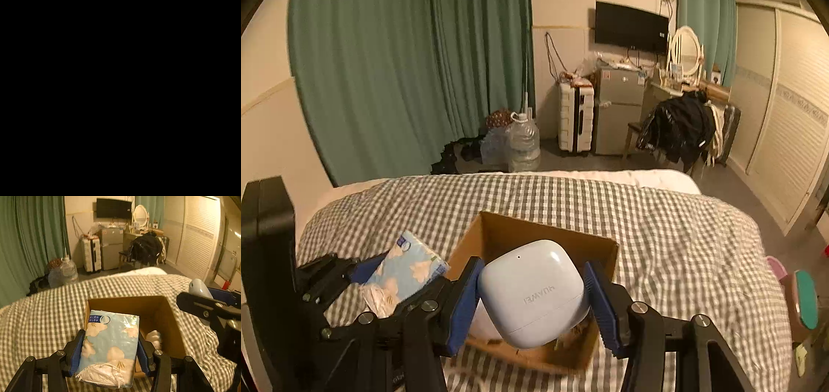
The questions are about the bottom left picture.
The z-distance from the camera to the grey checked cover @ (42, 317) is 30.6 cm.
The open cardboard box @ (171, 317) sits 26.0 cm from the camera.
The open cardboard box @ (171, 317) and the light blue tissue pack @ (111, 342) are 22.6 cm apart.
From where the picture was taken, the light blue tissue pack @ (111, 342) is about 8.5 cm away.
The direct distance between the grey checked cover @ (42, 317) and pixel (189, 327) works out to 54.9 cm.
